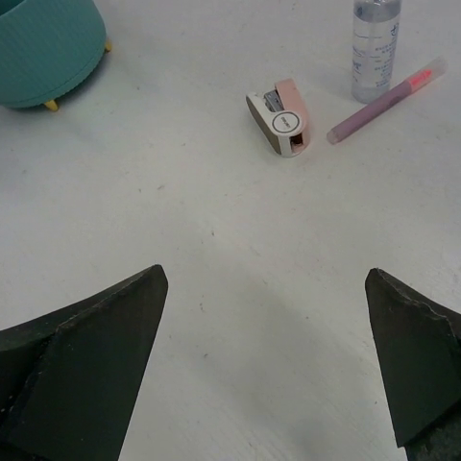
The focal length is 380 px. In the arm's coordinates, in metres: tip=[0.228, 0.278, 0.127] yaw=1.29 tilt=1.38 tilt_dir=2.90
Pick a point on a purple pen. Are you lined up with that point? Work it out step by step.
Purple pen: at (435, 69)
Spot straight below the gripper: (297, 339)
Offset right in the image ≈ 0.121 m
Offset up in the image ≈ 0.218 m
Image right, in the arm's axes = (cos(yaw), sin(yaw)) = (cos(1.29), sin(1.29)) = (0.277, 0.961)
Image up, in the arm's axes = (-sin(yaw), cos(yaw)) = (-0.961, 0.277)
Move = offset right * image right + offset up * image up = 0.121 * (0.277, 0.961) + 0.218 * (-0.961, 0.277) = (-0.176, 0.177) m
New position = tip + move = (0.228, 0.278) + (-0.176, 0.177) = (0.052, 0.455) m
Distance to move = sqrt((-0.176)^2 + 0.177^2) = 0.250 m
Lined up (within 0.02 m)? 0.250 >= 0.02, so no
